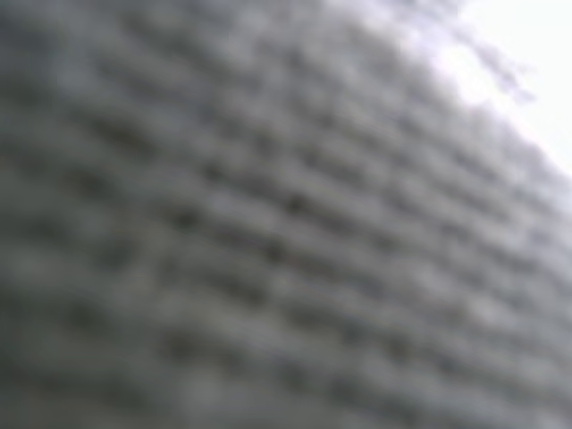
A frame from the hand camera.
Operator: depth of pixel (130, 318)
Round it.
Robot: The scene depth at pixel (130, 318) is 1 inch.
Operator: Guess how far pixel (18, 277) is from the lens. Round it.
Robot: The distance from the camera to pixel (18, 277) comes out to 1 inch.
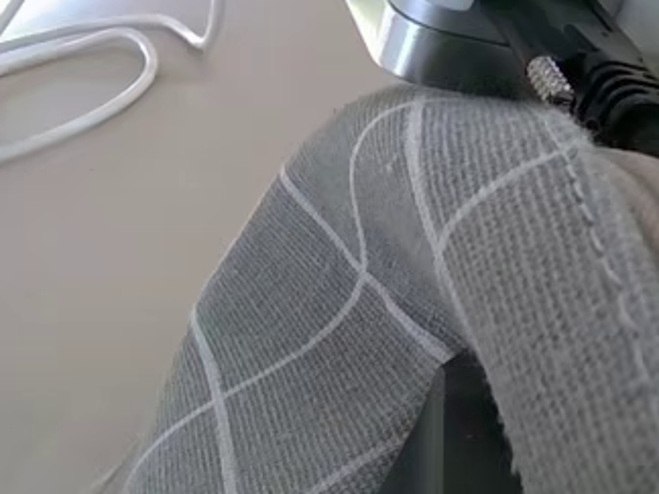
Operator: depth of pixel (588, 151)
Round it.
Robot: The scene depth at pixel (588, 151) is 3 inches.
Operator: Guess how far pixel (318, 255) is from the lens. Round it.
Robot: The distance from the camera to pixel (318, 255) comes out to 5 inches.
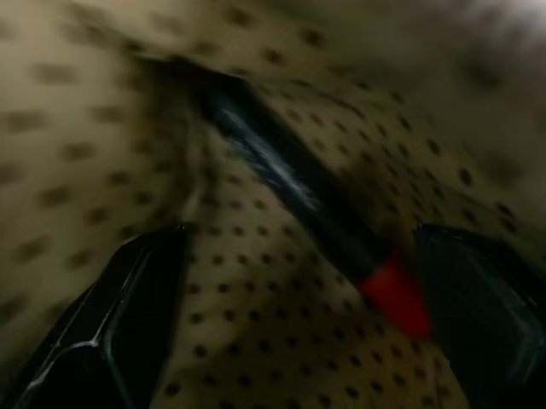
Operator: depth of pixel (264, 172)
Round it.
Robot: The scene depth at pixel (264, 172) is 5 inches.
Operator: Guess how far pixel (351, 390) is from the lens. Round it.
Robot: The distance from the camera to pixel (351, 390) comes out to 4 inches.
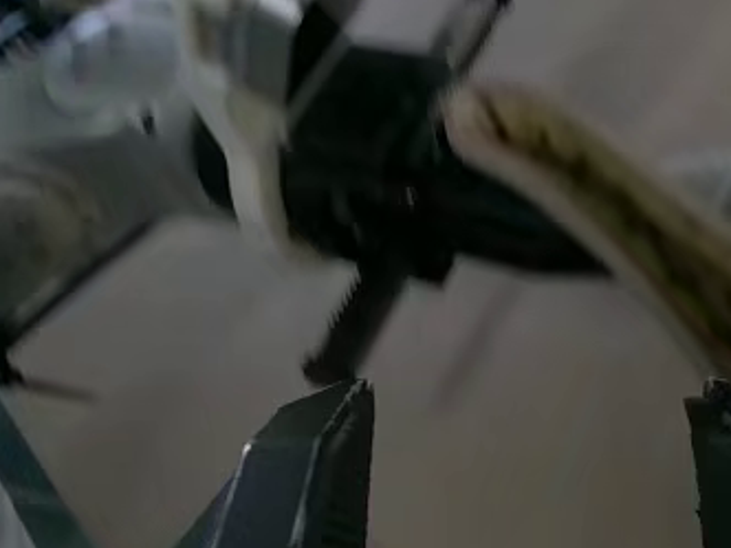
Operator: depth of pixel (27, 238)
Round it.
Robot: The scene depth at pixel (27, 238) is 11 inches.
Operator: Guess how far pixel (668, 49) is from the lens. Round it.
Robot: The distance from the camera to pixel (668, 49) comes out to 12 inches.
